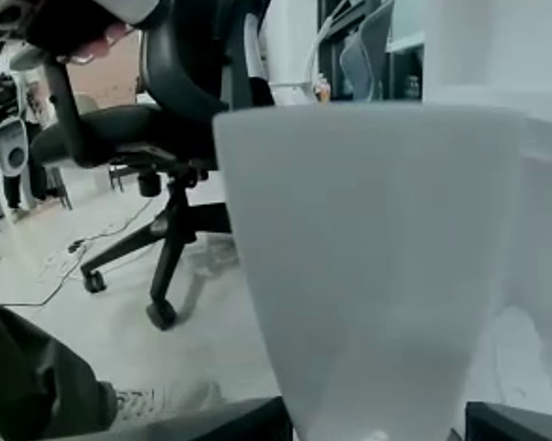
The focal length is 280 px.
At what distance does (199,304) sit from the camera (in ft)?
2.34

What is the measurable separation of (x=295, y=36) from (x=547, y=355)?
8.604 feet

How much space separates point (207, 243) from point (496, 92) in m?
0.97

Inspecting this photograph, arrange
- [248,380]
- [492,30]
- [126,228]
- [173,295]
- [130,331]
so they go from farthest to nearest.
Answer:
[126,228]
[173,295]
[130,331]
[248,380]
[492,30]

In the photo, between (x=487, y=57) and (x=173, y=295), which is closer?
(x=487, y=57)

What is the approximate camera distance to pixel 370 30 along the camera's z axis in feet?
2.63

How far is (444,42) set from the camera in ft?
0.68

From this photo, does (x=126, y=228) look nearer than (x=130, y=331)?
No

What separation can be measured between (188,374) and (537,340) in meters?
0.60

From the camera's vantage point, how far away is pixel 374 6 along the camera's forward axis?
1400mm

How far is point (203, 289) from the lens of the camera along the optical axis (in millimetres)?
769

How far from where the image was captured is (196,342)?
0.59 meters

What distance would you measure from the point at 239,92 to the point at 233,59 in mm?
77

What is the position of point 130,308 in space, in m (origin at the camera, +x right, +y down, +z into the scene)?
(-0.409, 0.223, 0.774)

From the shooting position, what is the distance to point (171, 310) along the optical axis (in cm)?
66.8

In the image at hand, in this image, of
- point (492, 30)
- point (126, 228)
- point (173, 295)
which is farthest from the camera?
point (126, 228)

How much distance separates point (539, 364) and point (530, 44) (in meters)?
0.36

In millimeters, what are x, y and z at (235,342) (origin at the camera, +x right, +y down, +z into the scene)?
(-92, 241, 563)

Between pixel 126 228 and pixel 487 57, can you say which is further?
pixel 126 228

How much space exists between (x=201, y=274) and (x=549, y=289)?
827 mm

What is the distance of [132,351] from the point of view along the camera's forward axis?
0.62 meters

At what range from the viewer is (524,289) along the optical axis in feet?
0.96

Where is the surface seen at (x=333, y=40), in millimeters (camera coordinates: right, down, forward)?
(368, -1483, 2172)
